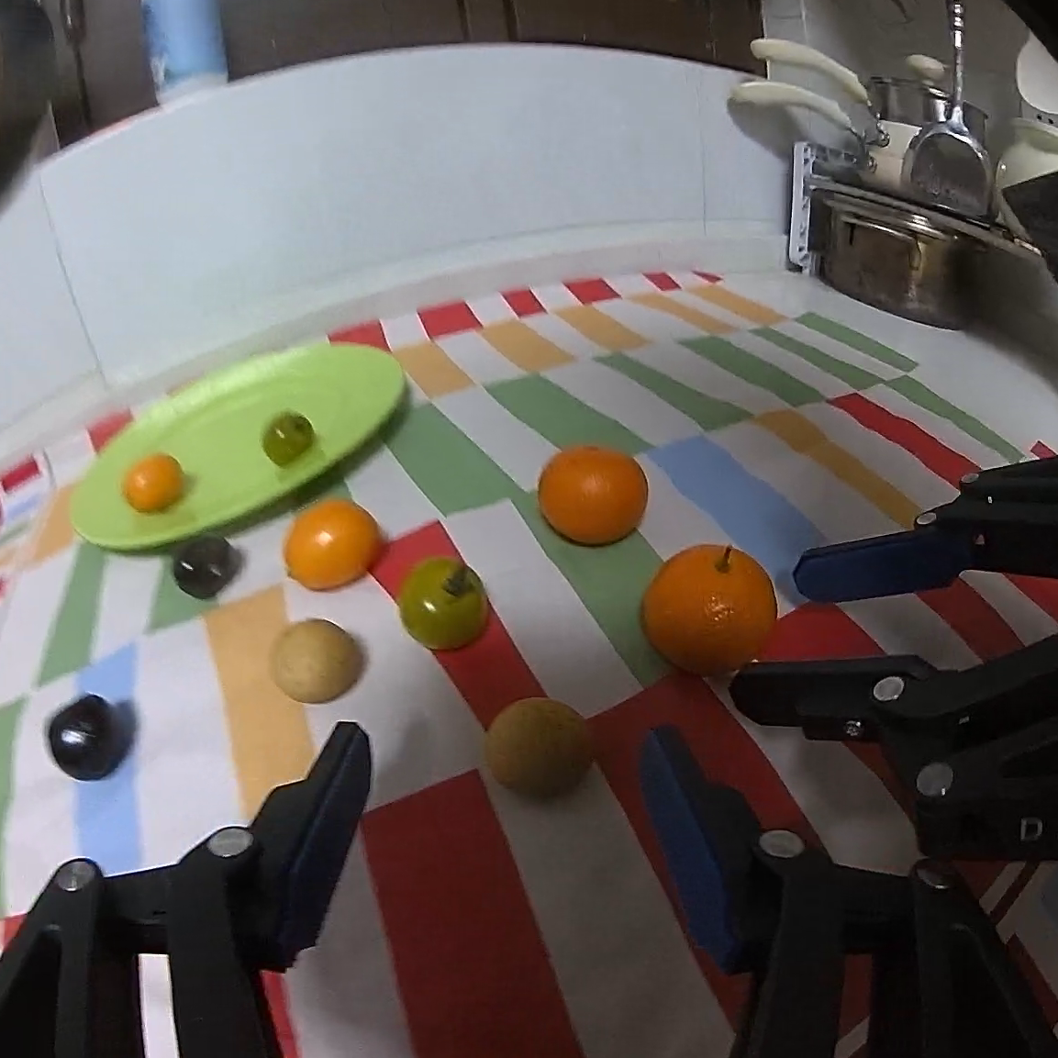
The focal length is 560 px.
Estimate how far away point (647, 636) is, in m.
0.169
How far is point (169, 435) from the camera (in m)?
0.323
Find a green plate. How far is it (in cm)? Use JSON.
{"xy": [207, 426], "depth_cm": 32.9}
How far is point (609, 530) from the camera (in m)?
0.199
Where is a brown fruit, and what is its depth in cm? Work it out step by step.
Pixel: (537, 744)
Opposite edges: (492, 722), (587, 774)
Size in the image = sqrt((587 - 492)^2 + (774 - 722)^2) = 108 px
Physical size ≈ 2.8 cm
Distance from the camera = focal length * physical size / size in the image = 560 * 2.8 / 108 = 14.5 cm
